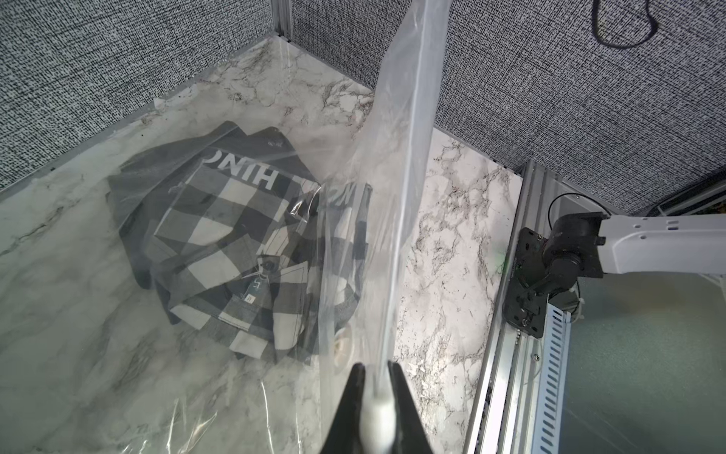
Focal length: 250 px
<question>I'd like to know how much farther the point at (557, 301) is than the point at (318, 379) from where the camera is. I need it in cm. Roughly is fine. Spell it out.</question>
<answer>Thirteen centimetres.</answer>
